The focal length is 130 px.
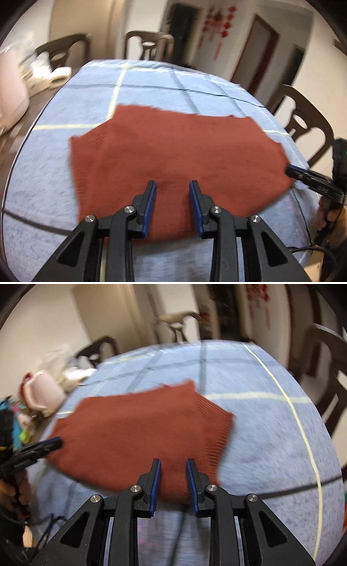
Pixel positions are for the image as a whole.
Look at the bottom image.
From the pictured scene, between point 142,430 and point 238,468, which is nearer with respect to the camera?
point 238,468

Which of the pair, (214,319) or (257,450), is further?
(214,319)

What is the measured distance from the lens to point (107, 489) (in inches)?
5.30

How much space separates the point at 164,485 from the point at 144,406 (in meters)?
0.13

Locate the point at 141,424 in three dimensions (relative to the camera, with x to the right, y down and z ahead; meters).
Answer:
(-0.041, -0.008, 0.177)

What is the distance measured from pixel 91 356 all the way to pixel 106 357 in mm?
122

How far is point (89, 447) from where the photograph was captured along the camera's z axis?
0.568 ft

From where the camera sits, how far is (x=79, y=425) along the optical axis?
22.3 cm

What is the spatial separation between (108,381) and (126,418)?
0.889 feet

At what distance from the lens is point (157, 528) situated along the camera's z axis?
103 millimetres

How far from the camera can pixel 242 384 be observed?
212 mm

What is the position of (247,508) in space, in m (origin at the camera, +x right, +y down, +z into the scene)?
(0.043, 0.045, 0.058)

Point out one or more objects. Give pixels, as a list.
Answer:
- pink kettle (41,393)

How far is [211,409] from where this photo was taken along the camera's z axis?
17.0 centimetres

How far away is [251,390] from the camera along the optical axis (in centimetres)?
19.5

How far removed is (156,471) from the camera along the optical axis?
0.328 ft

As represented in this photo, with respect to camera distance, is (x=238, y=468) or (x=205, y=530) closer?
(x=205, y=530)

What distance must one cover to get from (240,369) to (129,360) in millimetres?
429
